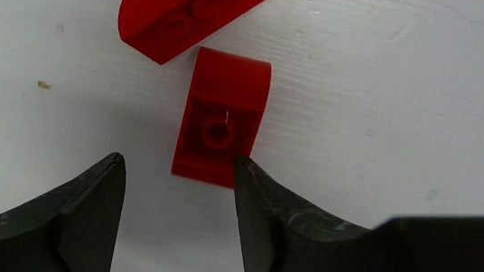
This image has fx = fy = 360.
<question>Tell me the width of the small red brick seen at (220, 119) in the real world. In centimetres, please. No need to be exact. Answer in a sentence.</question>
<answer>A grasp on the small red brick seen at (220, 119) requires a jaw opening of about 3 centimetres.</answer>
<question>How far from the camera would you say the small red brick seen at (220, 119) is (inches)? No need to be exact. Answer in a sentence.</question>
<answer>In this image, the depth of the small red brick seen at (220, 119) is roughly 6 inches.</answer>
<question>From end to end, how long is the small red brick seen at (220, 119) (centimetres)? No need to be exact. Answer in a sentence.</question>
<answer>The longest measurement of the small red brick seen at (220, 119) is around 6 centimetres.</answer>
